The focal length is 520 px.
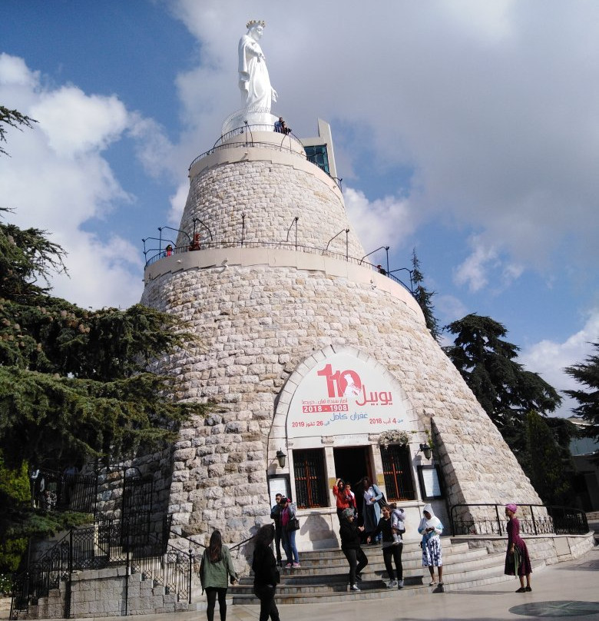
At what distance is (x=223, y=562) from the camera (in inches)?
247

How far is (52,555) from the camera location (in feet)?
30.6

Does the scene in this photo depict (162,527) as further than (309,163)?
No

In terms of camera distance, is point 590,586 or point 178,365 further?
point 178,365

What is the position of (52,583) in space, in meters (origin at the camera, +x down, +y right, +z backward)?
(4.80, -4.34, -9.17)

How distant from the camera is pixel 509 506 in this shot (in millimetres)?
7680

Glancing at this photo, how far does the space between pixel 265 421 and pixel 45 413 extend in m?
5.71

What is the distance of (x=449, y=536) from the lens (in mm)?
11516

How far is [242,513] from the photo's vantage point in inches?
420

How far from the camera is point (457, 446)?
41.4ft

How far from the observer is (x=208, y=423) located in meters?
11.9

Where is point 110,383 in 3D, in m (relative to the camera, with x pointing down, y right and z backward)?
(1.14, -2.92, -8.09)

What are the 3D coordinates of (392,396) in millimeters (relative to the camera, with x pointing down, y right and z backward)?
(2098, 2266, -12680)

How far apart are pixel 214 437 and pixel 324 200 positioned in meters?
11.2

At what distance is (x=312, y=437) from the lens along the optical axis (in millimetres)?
11766

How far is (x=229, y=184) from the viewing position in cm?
1923

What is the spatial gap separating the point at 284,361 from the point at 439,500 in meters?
4.78

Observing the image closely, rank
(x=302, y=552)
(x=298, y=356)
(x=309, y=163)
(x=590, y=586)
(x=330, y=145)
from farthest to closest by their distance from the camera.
(x=330, y=145), (x=309, y=163), (x=298, y=356), (x=302, y=552), (x=590, y=586)

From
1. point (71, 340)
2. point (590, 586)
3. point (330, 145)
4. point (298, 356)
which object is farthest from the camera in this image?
point (330, 145)

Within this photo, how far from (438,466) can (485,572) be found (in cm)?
320

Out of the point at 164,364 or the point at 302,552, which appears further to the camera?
the point at 164,364

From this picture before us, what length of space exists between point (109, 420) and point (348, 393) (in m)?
6.30

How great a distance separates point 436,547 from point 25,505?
707 centimetres
